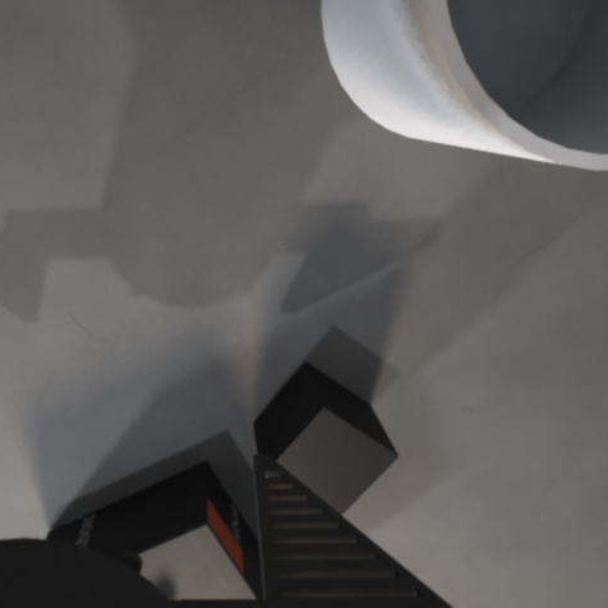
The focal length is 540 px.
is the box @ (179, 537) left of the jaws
no
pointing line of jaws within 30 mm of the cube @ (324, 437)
no
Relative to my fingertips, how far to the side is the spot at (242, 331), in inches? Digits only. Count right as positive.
1.6
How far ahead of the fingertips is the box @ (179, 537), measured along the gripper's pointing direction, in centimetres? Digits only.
2.1
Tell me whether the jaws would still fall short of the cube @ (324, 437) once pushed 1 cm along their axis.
yes
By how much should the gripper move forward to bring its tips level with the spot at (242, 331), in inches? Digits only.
2.2
